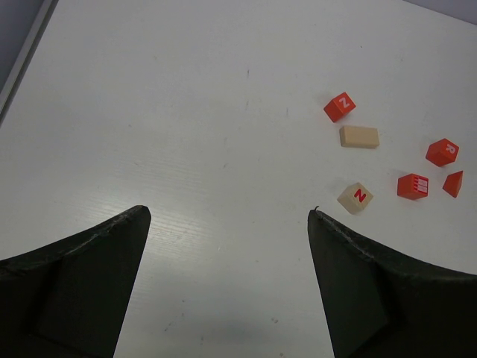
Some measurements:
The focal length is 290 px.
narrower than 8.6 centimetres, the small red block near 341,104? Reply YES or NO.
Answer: YES.
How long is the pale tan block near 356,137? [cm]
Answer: My estimate is 6.4 centimetres.
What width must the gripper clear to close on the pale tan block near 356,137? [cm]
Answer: Around 3.2 centimetres across.
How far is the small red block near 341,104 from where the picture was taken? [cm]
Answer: The camera is 43.9 centimetres from the small red block near 341,104.
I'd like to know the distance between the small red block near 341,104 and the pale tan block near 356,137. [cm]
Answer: Looks like 5.5 centimetres.
